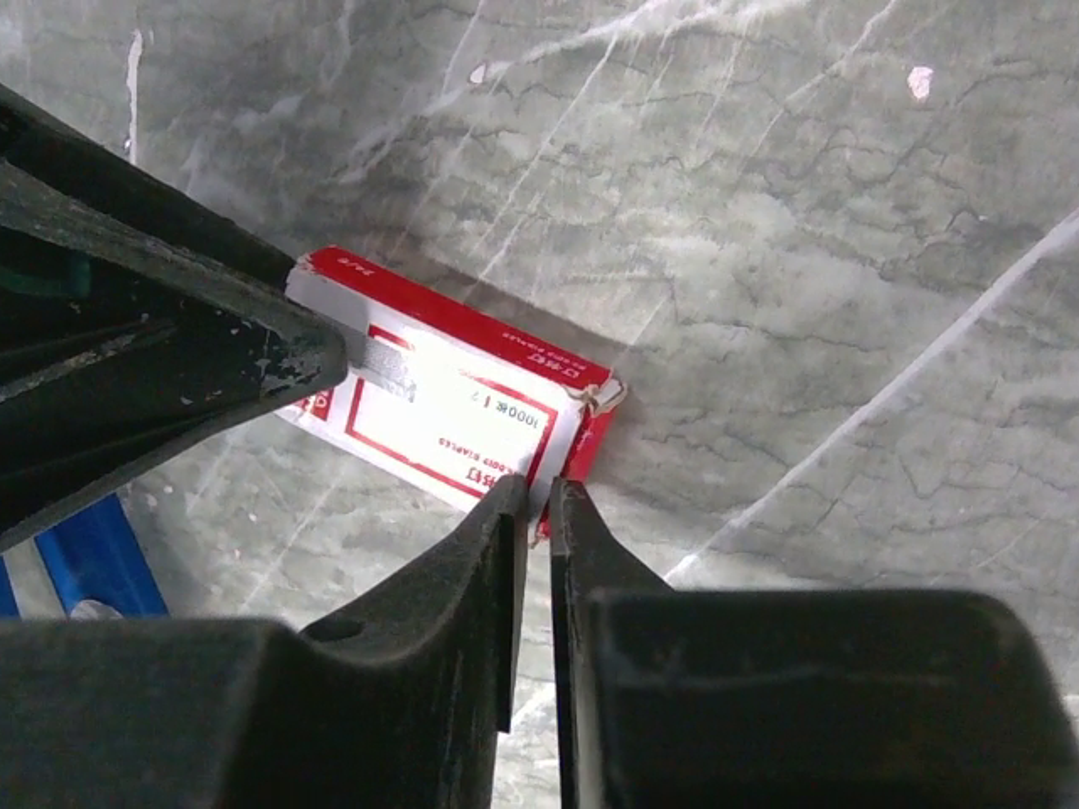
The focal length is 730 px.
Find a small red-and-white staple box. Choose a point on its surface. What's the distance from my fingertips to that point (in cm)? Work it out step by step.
Where the fingertips would meet: at (539, 493), depth ≈ 14.9 cm
Small red-and-white staple box: at (462, 405), depth ≈ 14.7 cm
Forward = object depth - fingertip depth = 14.7 - 14.9 = -0.2 cm
Right of the fingertips ≈ -1.5 cm
Down from the fingertips ≈ -1.8 cm
Total distance = √(forward² + right² + down²) = √((-0.2)² + (-1.5)² + (-1.8)²) = 2.4 cm
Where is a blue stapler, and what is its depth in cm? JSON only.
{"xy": [95, 565], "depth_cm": 21.4}
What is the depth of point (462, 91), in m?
0.14
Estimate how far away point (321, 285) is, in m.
0.15
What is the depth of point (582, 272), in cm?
14.7
